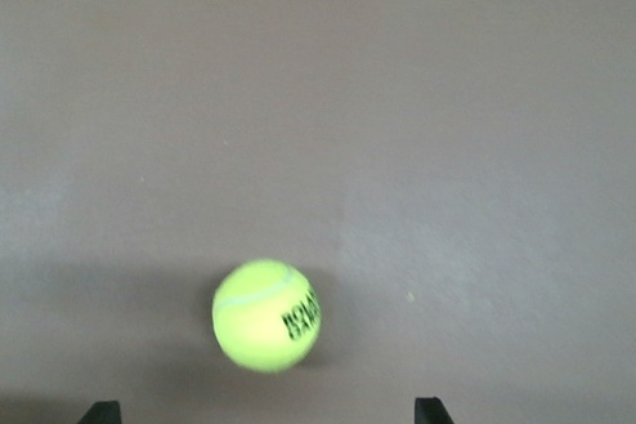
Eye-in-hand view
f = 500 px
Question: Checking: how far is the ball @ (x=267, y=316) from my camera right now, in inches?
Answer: 11.3

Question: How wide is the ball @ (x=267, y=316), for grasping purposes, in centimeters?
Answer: 6.5

